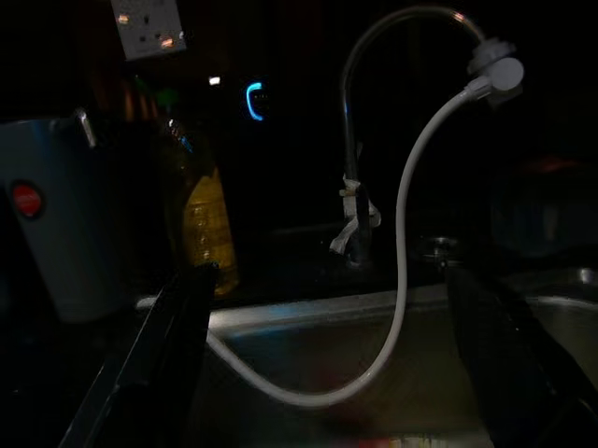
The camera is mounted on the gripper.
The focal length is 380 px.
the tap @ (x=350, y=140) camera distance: 448 millimeters
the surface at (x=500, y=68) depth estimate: 330 millimeters
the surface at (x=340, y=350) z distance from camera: 436 millimeters
